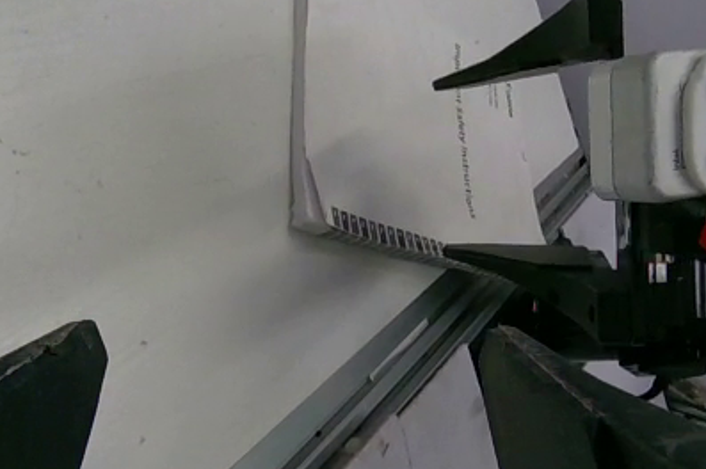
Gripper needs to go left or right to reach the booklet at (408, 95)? Right
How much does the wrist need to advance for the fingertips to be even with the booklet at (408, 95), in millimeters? 281 mm
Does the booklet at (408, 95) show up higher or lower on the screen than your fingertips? Higher
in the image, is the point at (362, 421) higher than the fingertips No
